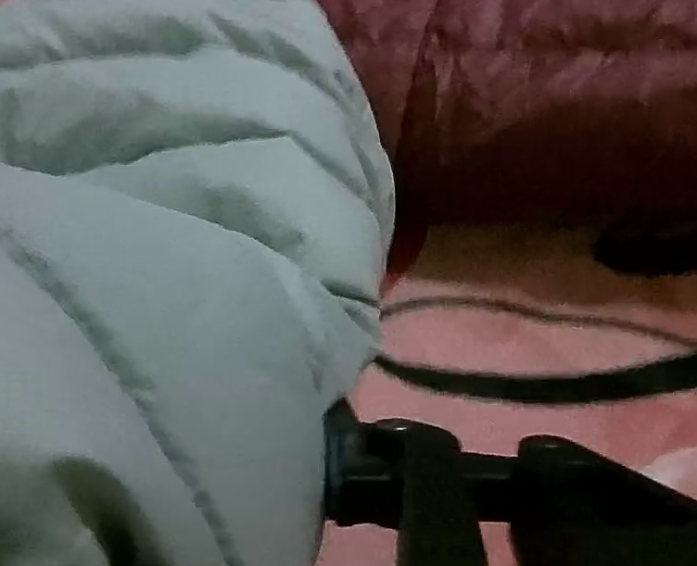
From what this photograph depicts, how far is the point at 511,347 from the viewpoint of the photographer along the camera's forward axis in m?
0.186

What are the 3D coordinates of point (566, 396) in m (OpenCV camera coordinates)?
(0.056, 0.029, 0.170)

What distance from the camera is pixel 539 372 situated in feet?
0.582

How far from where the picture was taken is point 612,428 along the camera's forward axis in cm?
15.9

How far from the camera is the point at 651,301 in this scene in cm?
18.8

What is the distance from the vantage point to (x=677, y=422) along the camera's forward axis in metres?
0.155

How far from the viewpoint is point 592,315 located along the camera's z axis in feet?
0.621

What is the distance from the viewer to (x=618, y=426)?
159 millimetres

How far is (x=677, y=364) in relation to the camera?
0.556 feet

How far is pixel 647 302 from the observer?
18.8 centimetres
